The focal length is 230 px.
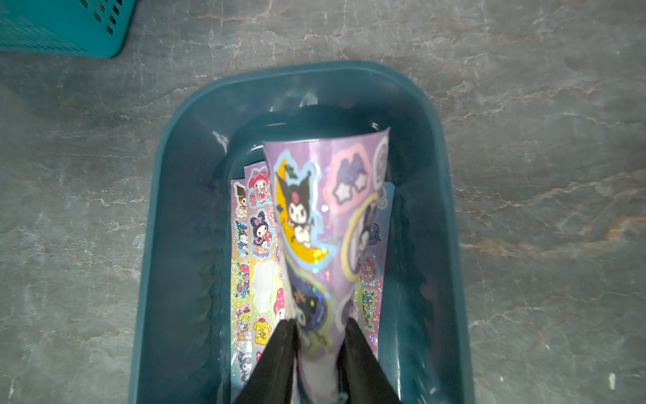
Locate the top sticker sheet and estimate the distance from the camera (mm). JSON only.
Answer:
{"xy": [304, 216], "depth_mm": 60}

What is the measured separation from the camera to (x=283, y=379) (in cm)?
6.6

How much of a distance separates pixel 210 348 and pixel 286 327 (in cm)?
12.4

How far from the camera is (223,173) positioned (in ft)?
0.621

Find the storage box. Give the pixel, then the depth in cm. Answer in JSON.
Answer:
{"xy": [168, 209], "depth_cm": 14.2}

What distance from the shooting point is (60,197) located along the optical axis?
0.224 metres

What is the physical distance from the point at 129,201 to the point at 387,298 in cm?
24.2

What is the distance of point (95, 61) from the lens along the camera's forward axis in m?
0.247

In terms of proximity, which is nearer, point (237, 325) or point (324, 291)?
point (324, 291)

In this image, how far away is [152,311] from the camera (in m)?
0.129

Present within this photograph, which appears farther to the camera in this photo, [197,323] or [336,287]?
[197,323]

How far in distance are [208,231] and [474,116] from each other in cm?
22.4

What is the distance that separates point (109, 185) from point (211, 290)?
0.149m

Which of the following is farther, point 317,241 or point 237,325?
point 237,325

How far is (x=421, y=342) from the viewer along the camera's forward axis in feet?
0.461

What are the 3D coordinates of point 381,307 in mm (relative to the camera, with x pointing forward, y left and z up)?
(166, -48, -73)

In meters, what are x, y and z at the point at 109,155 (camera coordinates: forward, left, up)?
(0.224, 0.206, 0.042)

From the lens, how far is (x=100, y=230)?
21.2cm

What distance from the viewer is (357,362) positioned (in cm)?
6.9
